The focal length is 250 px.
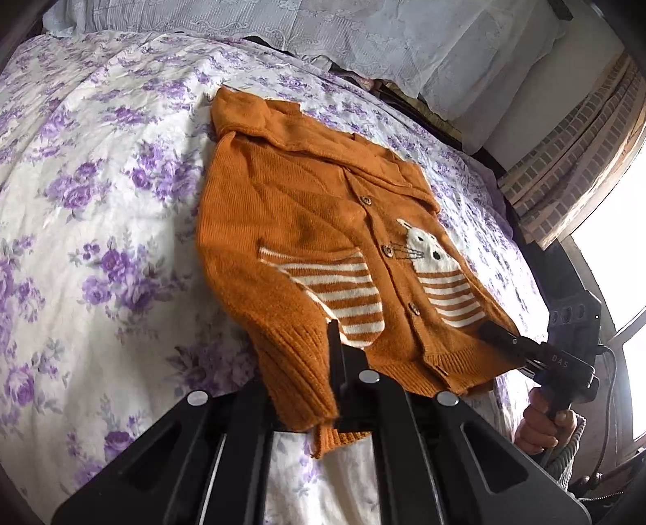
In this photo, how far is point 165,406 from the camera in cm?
8.2

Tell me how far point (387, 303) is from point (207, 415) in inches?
5.69

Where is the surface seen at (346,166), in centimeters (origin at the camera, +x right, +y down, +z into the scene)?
(2.8, -11.2, 27.6)

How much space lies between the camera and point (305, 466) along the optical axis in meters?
0.097

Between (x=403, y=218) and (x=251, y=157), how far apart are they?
0.176 m

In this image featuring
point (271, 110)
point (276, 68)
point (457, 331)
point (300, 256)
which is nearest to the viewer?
point (300, 256)

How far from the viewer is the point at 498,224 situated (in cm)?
67.7

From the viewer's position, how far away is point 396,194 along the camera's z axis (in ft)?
1.025

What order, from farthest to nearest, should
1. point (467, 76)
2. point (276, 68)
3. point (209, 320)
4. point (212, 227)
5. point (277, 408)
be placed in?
1. point (467, 76)
2. point (276, 68)
3. point (212, 227)
4. point (209, 320)
5. point (277, 408)

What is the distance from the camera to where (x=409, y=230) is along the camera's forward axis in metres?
0.257

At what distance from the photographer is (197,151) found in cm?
18.4

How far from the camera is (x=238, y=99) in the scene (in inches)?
9.86

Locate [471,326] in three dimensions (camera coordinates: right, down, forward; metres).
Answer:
(0.145, 0.062, 0.209)

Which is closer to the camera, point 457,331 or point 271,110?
point 457,331

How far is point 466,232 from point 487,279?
11.2cm

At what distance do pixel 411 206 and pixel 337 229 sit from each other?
6.16 inches

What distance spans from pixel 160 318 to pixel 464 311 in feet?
0.825

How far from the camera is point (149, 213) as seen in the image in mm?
127

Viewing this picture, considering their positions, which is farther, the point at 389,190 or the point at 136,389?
the point at 389,190

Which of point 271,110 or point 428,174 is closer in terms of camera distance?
point 271,110

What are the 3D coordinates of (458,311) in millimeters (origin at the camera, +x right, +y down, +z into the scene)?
(134, 48, 219)

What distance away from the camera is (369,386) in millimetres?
75

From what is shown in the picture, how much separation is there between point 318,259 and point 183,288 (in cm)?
9.3
